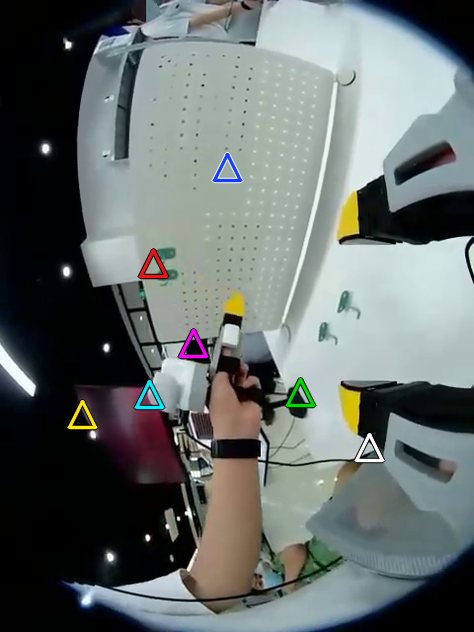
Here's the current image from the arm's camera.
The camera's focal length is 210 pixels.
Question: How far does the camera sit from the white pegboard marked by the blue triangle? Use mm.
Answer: 301

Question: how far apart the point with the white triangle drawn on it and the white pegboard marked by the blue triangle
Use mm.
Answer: 567

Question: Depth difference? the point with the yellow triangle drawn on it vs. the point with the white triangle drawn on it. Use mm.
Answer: 289

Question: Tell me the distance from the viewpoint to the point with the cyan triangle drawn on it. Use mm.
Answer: 226

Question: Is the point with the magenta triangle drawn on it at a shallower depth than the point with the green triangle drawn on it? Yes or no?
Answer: no

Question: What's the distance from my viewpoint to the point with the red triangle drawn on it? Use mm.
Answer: 390

